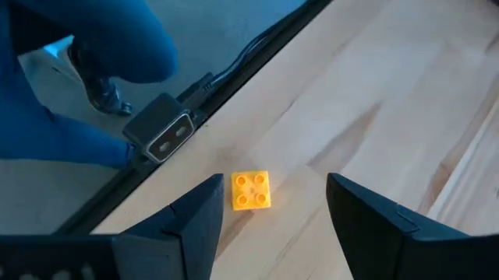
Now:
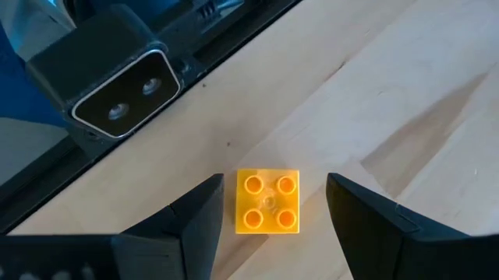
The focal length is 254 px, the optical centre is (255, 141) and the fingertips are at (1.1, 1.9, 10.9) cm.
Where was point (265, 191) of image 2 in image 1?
[248, 184]
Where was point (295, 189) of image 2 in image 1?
[265, 181]
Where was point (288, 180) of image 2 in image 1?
[260, 176]
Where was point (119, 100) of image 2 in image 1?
[165, 140]
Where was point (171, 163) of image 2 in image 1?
[192, 174]
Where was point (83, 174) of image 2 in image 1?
[139, 186]
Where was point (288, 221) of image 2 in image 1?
[262, 199]
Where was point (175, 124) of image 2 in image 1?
[192, 150]
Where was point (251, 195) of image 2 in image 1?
[240, 187]
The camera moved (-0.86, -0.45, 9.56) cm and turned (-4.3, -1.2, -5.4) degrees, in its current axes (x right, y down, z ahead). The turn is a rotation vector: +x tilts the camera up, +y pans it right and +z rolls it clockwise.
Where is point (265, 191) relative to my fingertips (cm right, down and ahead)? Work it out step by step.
In image 1: (248, 184)
Lens distortion: small
Without the rotation = (248, 184) rotated by (4.3, 1.2, 5.4) degrees = (250, 164)
Disparity in y = 164 - 191 = -27 px
Pixels from centre = 164 - 141 = 23 px
Depth = (focal length * move down - pixels from centre * move ahead) / disparity = (254 * (-0.45) - 23 * 9.56) / (-27) = (-114.3 - 219.88) / (-27) = -334.18 / (-27) = 12.4 cm
Right of the camera = (x - centre x) * depth / focal length = (265 - 255) * 12.4 / 254 = 0.5 cm
Down from the camera = (y - centre y) * depth / focal length = (191 - 141) * 12.4 / 254 = 2.4 cm
Offset = (right, down, depth) - fingertips = (0.5, 2.4, 12.4) - (1.1, 1.9, 10.9) = (-0.6, 0.5, 1.5) cm
Would the fingertips close on that exact spot? maybe
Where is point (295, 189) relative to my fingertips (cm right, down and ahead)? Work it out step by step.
In image 1: (265, 181)
Lens distortion: small
Without the rotation = (265, 181) rotated by (4.3, 1.2, 5.4) degrees = (267, 163)
Disparity in x = 267 - 295 = -28 px
Pixels from centre = 267 - 255 = 12 px
Depth = (focal length * move right - pixels from centre * move ahead) / disparity = (254 * (-0.86) - 12 * 9.56) / (-28) = (-218.44 - 114.72) / (-28) = -333.16 / (-28) = 11.9 cm
Right of the camera = (x - centre x) * depth / focal length = (295 - 255) * 11.9 / 254 = 1.9 cm
Down from the camera = (y - centre y) * depth / focal length = (189 - 141) * 11.9 / 254 = 2.2 cm
Offset = (right, down, depth) - fingertips = (1.9, 2.2, 11.9) - (1.1, 1.9, 10.9) = (0.8, 0.3, 1.0) cm
Would the fingertips close on that exact spot? maybe
